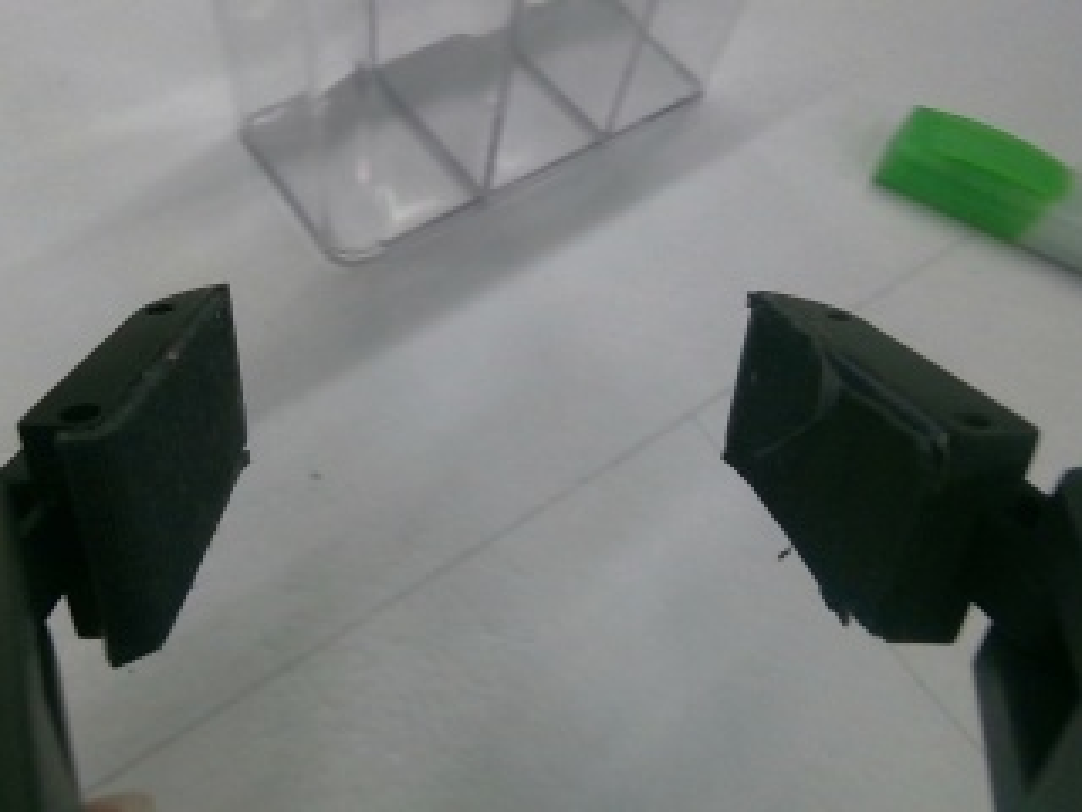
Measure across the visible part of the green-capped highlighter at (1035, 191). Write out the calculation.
Real size ≈ 2.4 cm
Opposite edges: (1012, 243), (1051, 157)
Size in the image = √((1051 − 1012)² + (243 − 157)²) = 94 px
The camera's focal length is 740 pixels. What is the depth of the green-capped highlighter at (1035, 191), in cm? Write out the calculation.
Distance = focal length × real size ÷ size in the image = 740 × 2.4 ÷ 94 = 18.9 cm
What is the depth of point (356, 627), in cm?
14.0
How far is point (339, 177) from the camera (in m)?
0.192
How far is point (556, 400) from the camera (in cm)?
16.6
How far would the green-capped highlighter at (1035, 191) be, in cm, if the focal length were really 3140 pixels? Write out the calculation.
Distance = focal length × real size ÷ size in the image = 3140 × 2.4 ÷ 94 = 80.2 cm
